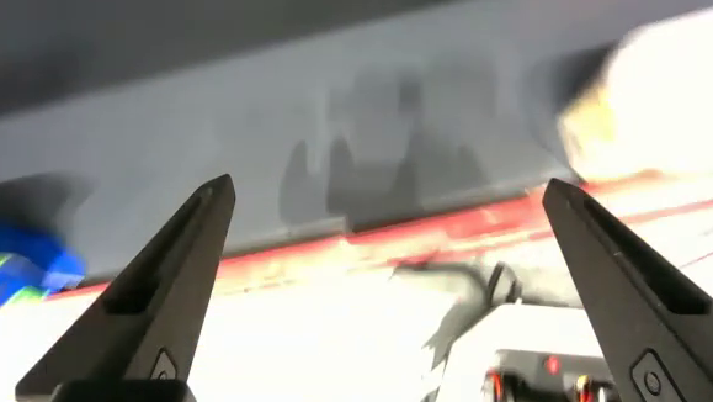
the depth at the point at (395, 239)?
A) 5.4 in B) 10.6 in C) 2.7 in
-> B
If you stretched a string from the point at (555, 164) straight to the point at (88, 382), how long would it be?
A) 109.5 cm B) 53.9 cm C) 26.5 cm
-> C
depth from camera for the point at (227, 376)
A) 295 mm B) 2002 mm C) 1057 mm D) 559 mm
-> A
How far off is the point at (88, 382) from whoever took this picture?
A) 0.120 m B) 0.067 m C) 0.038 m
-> B
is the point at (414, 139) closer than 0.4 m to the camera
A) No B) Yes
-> B
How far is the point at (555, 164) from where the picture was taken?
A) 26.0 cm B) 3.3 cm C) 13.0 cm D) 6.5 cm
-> A
